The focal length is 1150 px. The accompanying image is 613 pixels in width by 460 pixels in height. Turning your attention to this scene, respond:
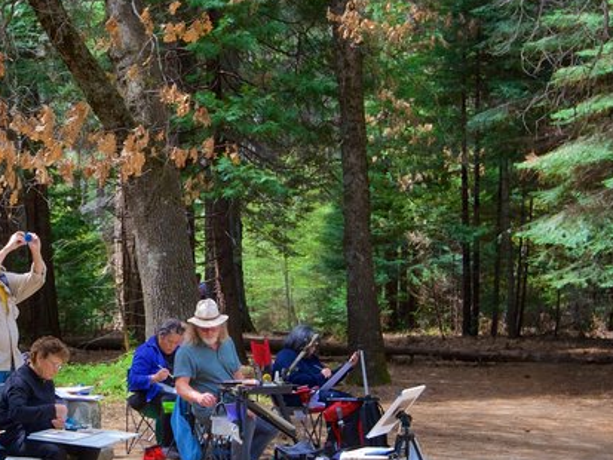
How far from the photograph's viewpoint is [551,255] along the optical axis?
1829 centimetres

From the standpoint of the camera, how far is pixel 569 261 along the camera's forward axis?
18.6 meters

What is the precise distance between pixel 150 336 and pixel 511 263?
1809 centimetres

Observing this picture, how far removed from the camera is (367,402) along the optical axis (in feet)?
26.6

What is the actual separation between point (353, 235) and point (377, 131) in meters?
6.89

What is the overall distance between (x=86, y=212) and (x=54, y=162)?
14453 mm

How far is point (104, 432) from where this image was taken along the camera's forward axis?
23.9 feet

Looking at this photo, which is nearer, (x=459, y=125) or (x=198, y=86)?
(x=198, y=86)

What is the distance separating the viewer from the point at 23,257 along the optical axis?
2208cm

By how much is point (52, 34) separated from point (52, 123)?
2.13 metres

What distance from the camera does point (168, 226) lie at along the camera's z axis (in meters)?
10.4

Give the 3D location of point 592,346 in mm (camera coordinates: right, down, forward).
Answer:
(5814, 2384, 24920)

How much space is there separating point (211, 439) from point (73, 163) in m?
2.36

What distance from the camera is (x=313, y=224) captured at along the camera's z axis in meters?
31.2

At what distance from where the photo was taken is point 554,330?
102 ft

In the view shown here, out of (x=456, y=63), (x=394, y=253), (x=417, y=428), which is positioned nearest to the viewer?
(x=417, y=428)

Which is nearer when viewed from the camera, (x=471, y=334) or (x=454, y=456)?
(x=454, y=456)

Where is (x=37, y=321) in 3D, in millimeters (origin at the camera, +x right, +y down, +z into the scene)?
(-5064, 1742, 21308)

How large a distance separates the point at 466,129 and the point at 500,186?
4.21 m

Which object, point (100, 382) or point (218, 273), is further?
point (218, 273)

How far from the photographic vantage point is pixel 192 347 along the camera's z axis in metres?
8.82

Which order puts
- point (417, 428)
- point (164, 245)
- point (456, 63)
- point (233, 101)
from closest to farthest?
point (164, 245), point (417, 428), point (233, 101), point (456, 63)

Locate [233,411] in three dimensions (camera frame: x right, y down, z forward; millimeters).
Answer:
(-542, 1344, 8542)
